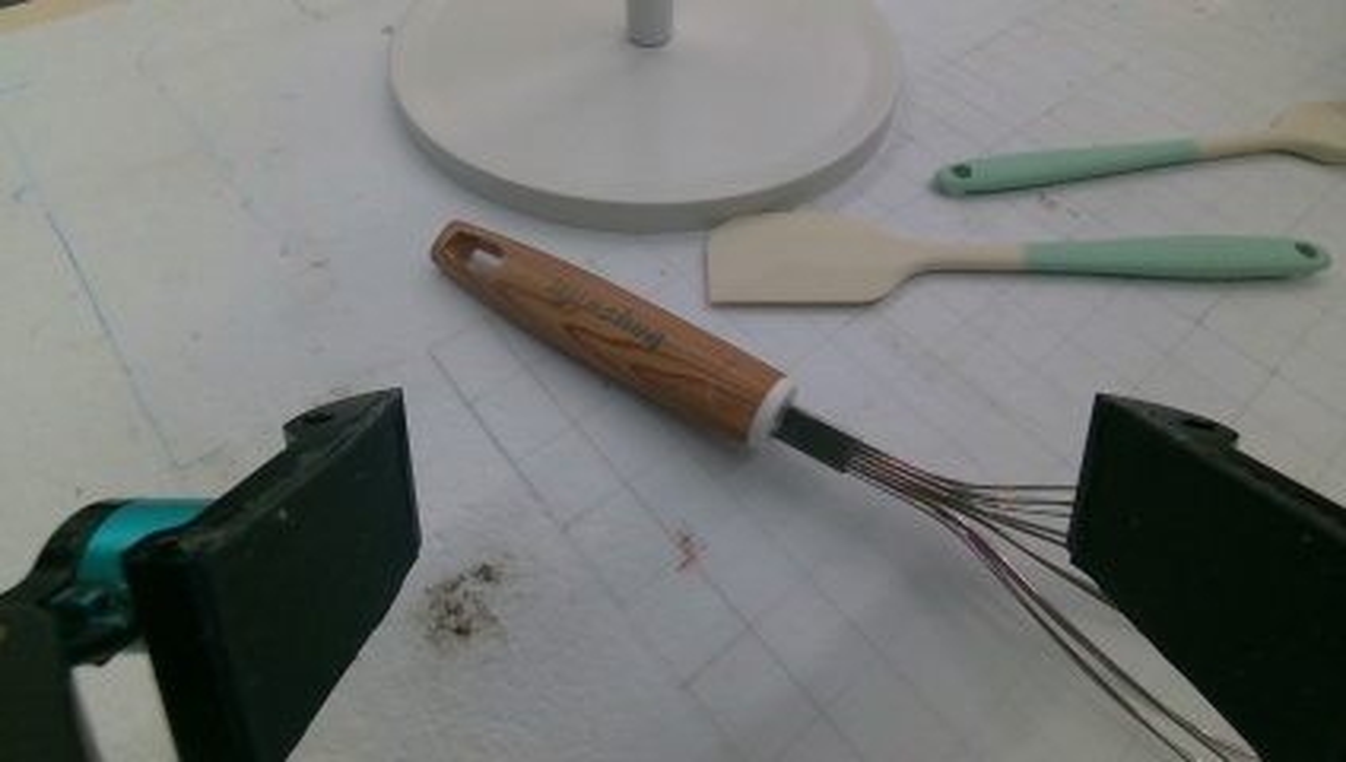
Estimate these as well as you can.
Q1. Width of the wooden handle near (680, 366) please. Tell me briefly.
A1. 2.1 centimeters or so.

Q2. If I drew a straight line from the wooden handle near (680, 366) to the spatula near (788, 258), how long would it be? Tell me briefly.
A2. About 6.7 centimeters, straight-line.

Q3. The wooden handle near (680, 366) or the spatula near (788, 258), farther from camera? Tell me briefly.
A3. That would be the spatula.

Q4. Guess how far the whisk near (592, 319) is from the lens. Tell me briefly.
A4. About 19.0 centimeters.

